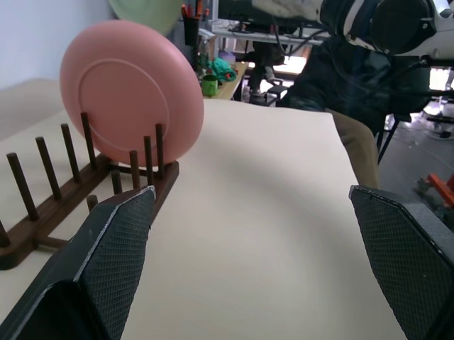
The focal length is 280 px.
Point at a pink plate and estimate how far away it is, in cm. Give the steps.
Position in the image: (125, 76)
Endpoints: (76, 38), (187, 149)
Apparent size = √((187 − 76)² + (149 − 38)²) = 157 px
True size ≈ 17.7 cm
Depth = focal length × true size / apparent size = 280 × 17.7 / 157 = 31.6 cm
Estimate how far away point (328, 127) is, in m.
0.645
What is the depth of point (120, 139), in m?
0.364
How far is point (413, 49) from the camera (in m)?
0.287
